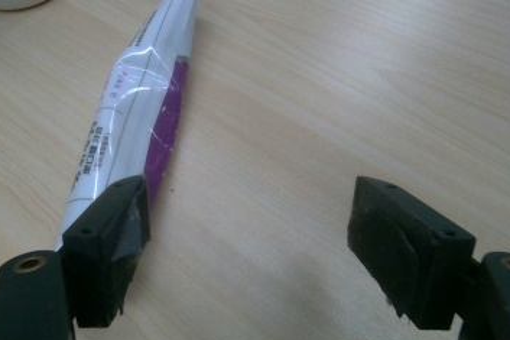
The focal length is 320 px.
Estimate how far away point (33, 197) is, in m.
0.149
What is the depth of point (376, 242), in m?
0.083
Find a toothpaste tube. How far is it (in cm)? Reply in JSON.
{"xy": [132, 132], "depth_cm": 13.9}
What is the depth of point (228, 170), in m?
0.155
